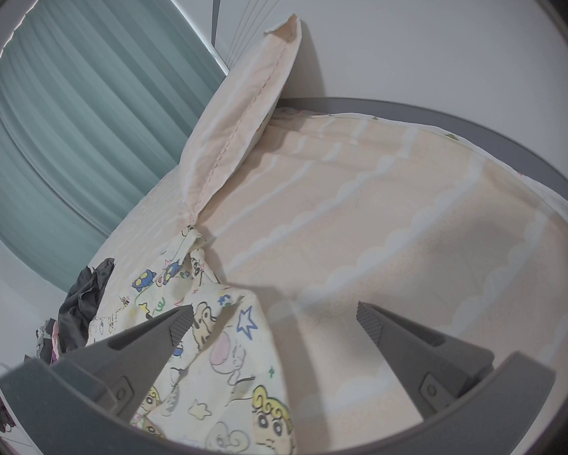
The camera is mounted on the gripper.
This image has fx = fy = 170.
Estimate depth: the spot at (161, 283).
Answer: Maybe 20.3 cm.
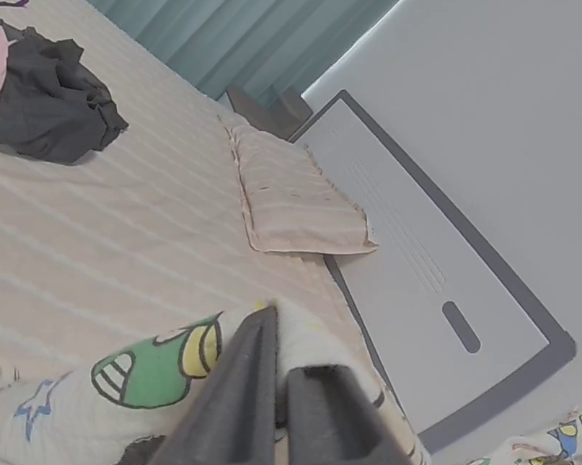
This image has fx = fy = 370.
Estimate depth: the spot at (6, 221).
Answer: Maybe 46.5 cm.
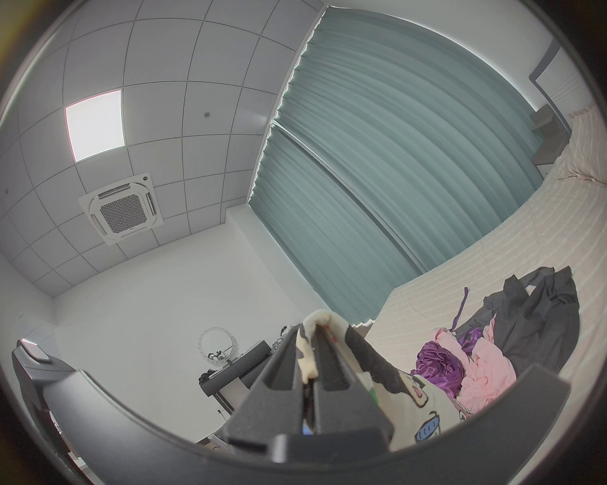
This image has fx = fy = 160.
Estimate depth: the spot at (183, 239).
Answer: Maybe 250.3 cm.
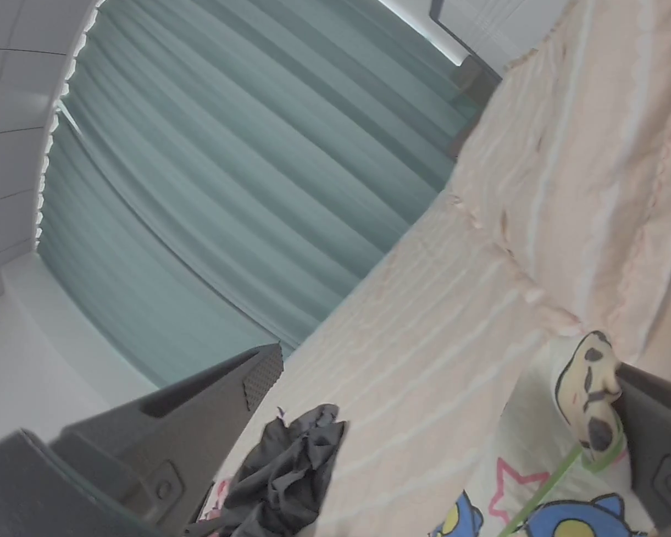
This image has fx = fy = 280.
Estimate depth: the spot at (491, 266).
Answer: Maybe 40.0 cm.
